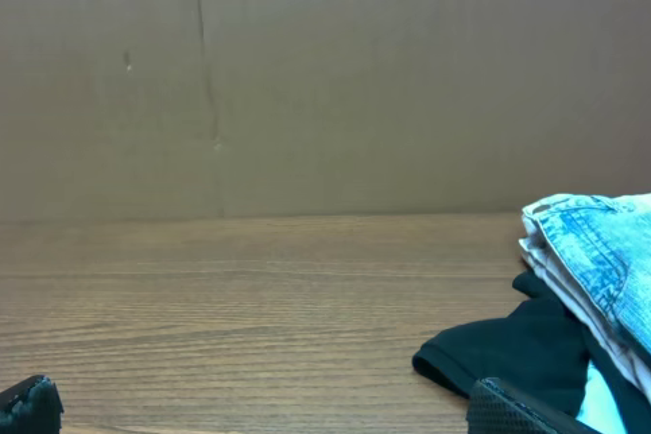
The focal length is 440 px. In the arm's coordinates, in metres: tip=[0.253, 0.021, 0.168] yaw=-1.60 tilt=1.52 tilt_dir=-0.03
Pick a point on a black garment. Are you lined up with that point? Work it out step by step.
Black garment: pixel (531, 348)
Where the gripper would land, going straight down: below the picture
Gap right in the picture: about 0.195 m
Gap up in the picture: about 0.193 m
Picture right, in the arm's axes = (cos(yaw), sin(yaw)) = (cos(-1.60), sin(-1.60)) = (-0.029, -1.000)
Picture up, in the arm's axes = (-sin(yaw), cos(yaw)) = (1.000, -0.029)
Move = gap right * picture right + gap up * picture up = 0.195 * (-0.029, -1.000) + 0.193 * (1.000, -0.029) = (0.187, -0.201) m
New position = tip + move = (0.253, 0.021) + (0.187, -0.201) = (0.440, -0.180) m
Length of the move = sqrt(0.187^2 + (-0.201)^2) = 0.275 m
Lined up (within 0.02 m)? 0.275 >= 0.02, so no
